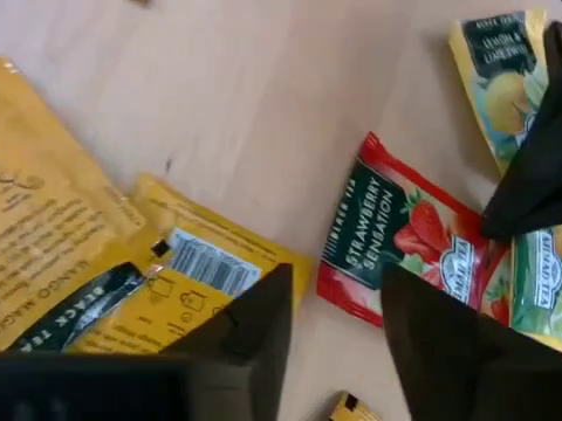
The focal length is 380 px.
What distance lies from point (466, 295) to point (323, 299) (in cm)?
6.3

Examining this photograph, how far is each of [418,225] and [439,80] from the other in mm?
66

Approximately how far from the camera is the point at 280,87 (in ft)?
0.45

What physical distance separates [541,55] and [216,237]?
0.18 metres

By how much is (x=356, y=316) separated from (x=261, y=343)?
0.08 meters

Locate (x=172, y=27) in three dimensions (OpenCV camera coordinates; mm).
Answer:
(-35, -60, 125)

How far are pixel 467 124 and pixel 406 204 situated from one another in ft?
0.17

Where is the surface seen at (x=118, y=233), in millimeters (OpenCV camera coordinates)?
(-46, 6, 108)

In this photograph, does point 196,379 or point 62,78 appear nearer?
point 196,379

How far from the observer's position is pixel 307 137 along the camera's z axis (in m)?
0.14

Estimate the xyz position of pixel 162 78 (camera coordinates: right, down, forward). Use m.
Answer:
(-0.038, -0.042, 0.122)

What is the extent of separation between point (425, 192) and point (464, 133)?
3.7 centimetres

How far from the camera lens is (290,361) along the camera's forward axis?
12.7 cm

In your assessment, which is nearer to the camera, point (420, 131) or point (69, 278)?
point (69, 278)

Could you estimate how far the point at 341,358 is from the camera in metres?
0.13

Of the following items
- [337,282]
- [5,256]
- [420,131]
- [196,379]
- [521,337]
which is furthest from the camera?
[420,131]

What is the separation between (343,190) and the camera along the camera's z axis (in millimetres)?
141

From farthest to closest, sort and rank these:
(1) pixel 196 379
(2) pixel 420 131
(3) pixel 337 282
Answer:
(2) pixel 420 131 → (3) pixel 337 282 → (1) pixel 196 379

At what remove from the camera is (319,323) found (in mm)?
132

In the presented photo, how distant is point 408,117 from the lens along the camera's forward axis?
0.507ft

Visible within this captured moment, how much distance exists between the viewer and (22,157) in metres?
0.10

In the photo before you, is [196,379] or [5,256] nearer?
[196,379]

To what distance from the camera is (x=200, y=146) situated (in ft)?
0.41
